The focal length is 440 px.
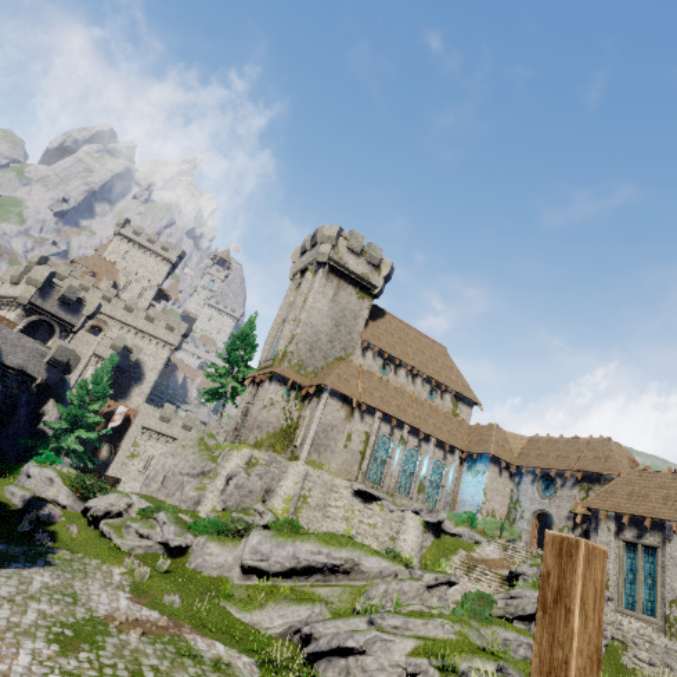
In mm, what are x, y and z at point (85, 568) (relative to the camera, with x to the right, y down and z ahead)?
(-10002, 9079, 19001)

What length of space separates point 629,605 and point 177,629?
23934 millimetres

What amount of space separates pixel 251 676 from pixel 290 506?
15.9 metres

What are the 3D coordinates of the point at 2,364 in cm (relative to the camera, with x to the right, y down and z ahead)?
(-2625, 193, 3668)

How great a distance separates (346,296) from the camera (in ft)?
130

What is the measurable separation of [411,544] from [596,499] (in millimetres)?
12225

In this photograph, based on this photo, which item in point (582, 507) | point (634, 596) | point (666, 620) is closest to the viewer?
point (666, 620)

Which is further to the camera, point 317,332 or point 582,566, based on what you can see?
point 317,332

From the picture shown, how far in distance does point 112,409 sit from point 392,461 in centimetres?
3798

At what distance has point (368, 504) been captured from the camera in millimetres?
31979

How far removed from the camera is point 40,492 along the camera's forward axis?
2693 centimetres

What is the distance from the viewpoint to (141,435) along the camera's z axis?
187 feet

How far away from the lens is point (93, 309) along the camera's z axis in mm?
45614

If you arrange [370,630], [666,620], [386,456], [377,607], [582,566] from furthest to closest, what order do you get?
[386,456]
[666,620]
[377,607]
[370,630]
[582,566]

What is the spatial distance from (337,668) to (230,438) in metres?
24.0

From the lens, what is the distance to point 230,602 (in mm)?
18716

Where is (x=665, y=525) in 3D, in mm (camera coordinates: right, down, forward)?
(18448, 10478, 24665)

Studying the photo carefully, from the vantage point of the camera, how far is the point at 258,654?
1568cm

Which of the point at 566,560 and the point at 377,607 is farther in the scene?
the point at 377,607

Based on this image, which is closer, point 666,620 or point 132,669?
point 132,669

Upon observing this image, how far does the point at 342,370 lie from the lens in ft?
117

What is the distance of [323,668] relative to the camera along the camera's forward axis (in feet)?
50.2

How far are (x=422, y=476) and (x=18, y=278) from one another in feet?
133
